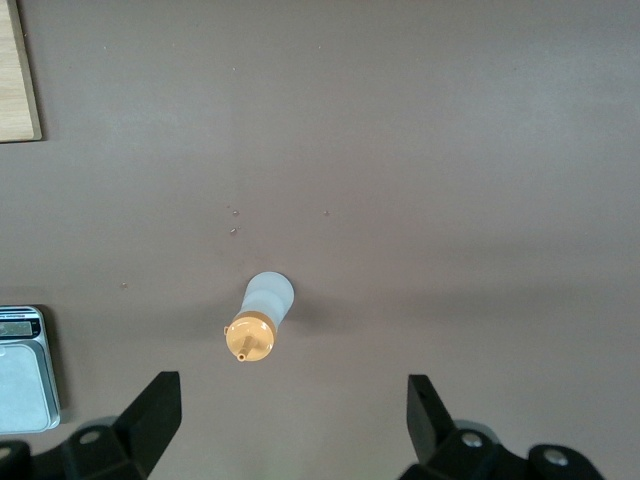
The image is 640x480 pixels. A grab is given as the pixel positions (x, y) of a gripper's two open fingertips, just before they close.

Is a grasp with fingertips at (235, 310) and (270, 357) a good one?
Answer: Yes

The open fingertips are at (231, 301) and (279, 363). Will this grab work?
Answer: Yes

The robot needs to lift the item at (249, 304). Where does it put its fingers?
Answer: [[220, 318], [283, 345]]

